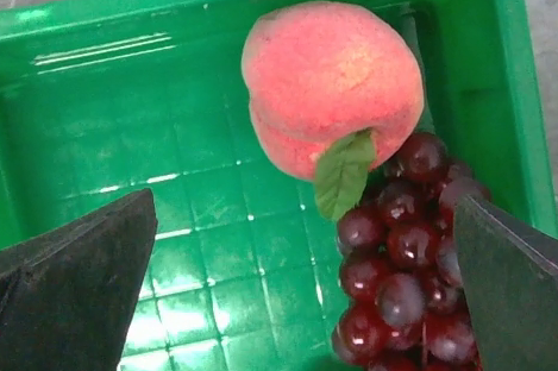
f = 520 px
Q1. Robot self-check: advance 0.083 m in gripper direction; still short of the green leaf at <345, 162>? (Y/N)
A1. N.

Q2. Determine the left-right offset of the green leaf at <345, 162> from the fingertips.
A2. Right by 0.013 m.

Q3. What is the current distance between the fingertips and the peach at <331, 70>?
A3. ~0.049 m.

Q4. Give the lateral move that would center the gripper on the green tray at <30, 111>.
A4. Left by 0.133 m.

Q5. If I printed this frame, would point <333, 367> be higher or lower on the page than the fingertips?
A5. Lower.

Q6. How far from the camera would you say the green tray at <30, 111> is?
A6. ~0.241 m.

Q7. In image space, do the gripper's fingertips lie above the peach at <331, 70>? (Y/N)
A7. N.

